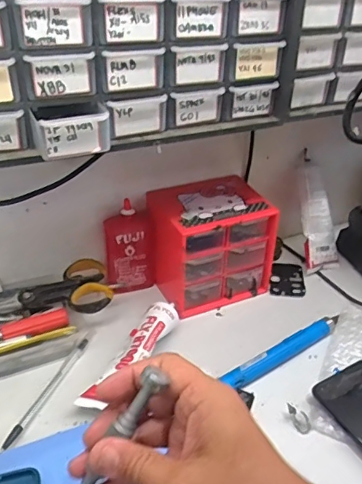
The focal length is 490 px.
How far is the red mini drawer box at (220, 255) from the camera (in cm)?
59.8
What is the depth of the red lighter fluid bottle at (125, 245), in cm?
57.9
